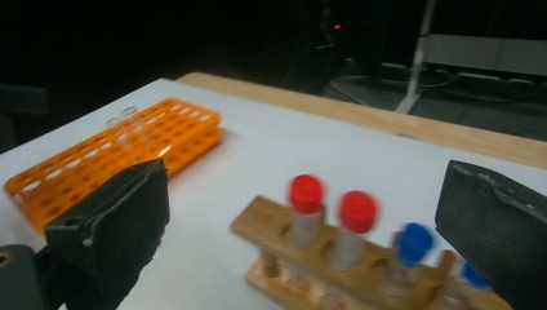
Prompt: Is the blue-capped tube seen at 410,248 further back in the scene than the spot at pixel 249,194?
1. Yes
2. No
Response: 2. No

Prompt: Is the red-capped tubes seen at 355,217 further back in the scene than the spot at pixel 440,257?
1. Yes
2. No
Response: 2. No

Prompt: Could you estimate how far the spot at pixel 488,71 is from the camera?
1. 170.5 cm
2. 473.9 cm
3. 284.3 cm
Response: 1. 170.5 cm

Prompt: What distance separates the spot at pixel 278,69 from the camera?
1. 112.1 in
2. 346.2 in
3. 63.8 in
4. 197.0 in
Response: 3. 63.8 in

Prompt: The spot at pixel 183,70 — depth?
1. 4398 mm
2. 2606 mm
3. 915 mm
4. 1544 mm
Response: 4. 1544 mm

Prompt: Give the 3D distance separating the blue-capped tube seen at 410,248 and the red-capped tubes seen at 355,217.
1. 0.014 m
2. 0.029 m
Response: 2. 0.029 m

